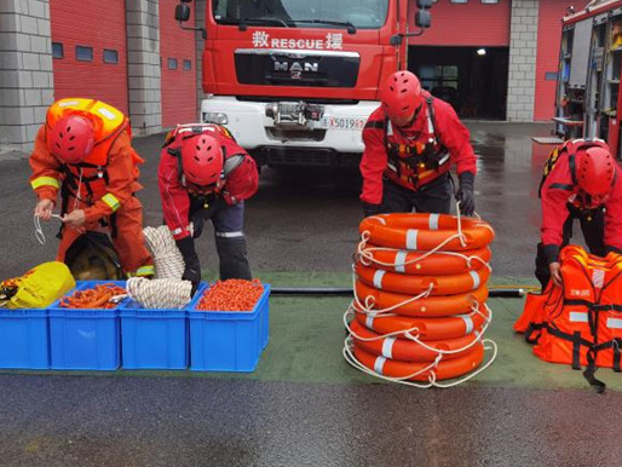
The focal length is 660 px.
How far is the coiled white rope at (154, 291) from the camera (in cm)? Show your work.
Edges: (126, 292), (191, 294)
Actual span ≈ 38.2 cm
Span in pixels = √((191 - 126)² + (294 - 292)²) = 65 px
Depth = focal length × actual span / span in pixels = 660 × 38.2 / 65 = 387.9 cm
